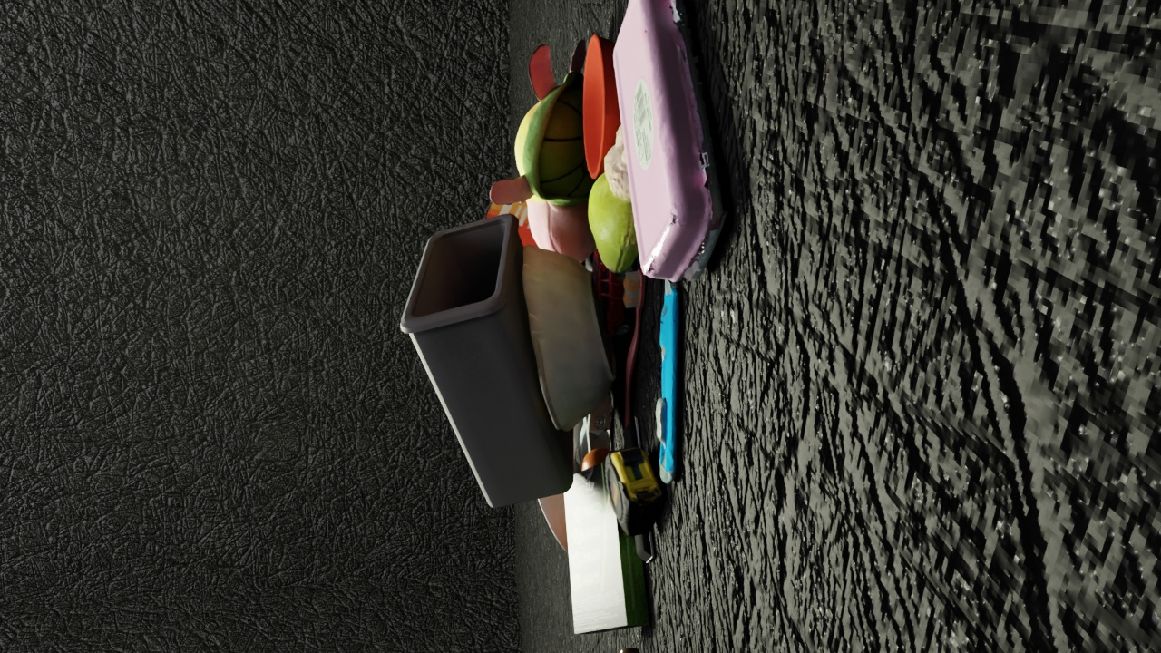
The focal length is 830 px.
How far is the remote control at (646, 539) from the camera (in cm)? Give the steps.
Opposite edges: (633, 419), (648, 563)
Physical size across the line of sight ~ 12.7 cm
Apparent size = sqrt((648 - 633)**2 + (563 - 419)**2) = 145 px
Depth = focal length * physical size / apparent size = 830 * 12.7 / 145 = 72.7 cm
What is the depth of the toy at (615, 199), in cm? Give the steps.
Opposite edges: (617, 130), (634, 265)
Physical size across the line of sight ~ 11.0 cm
Apparent size = sqrt((634 - 617)**2 + (265 - 130)**2) = 136 px
Depth = focal length * physical size / apparent size = 830 * 11.0 / 136 = 67.1 cm
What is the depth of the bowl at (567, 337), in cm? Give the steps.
Opposite edges: (535, 247), (571, 430)
Physical size across the line of sight ~ 18.5 cm
Apparent size = sqrt((571 - 535)**2 + (430 - 247)**2) = 187 px
Depth = focal length * physical size / apparent size = 830 * 18.5 / 187 = 82.1 cm
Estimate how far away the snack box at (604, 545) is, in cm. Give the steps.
Opposite edges: (580, 474), (593, 632)
Physical size across the line of sight ~ 14.9 cm
Apparent size = sqrt((593 - 580)**2 + (632 - 474)**2) = 159 px
Depth = focal length * physical size / apparent size = 830 * 14.9 / 159 = 77.8 cm
